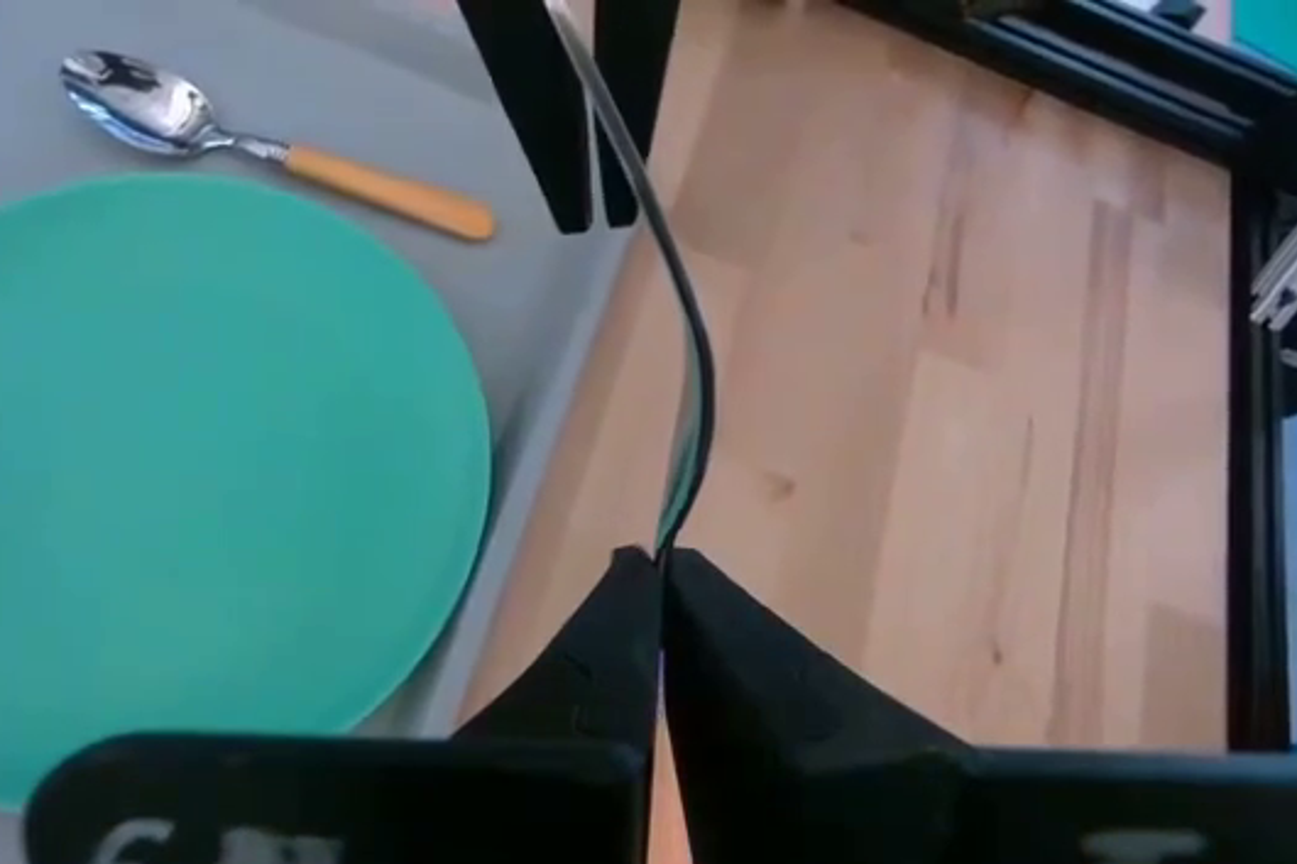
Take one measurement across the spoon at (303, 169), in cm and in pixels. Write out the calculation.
Real size: about 19.6 cm
Edges: (60, 72), (483, 241)
Apparent size = sqrt((483 - 60)^2 + (241 - 72)^2) = 456 px
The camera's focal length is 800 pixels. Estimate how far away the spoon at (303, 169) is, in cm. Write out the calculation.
Distance from the camera = focal length * real size / apparent size = 800 * 19.6 / 456 = 34.4 cm
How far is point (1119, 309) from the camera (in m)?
0.44
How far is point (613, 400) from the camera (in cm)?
36.3
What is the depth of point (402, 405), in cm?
33.1
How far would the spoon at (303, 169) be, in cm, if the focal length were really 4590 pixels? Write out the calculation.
Distance from the camera = focal length * real size / apparent size = 4590 * 19.6 / 456 = 197.3 cm
